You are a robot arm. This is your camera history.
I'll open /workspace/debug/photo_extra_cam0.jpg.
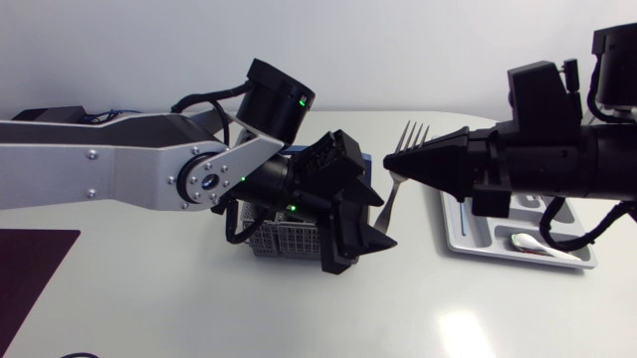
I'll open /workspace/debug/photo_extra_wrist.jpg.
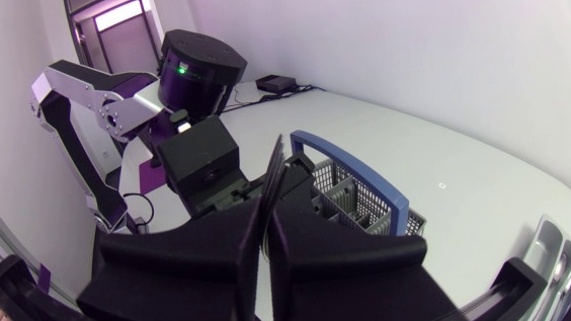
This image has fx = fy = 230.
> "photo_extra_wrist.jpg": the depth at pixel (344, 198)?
Roughly 394 mm from the viewpoint.
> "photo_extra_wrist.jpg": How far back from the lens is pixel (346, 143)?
It's 667 mm away.
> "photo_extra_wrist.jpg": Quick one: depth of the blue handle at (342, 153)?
Estimated at 264 mm.
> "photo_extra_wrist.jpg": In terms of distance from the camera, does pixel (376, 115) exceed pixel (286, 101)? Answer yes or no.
No.
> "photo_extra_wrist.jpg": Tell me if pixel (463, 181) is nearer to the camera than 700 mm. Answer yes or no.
Yes.
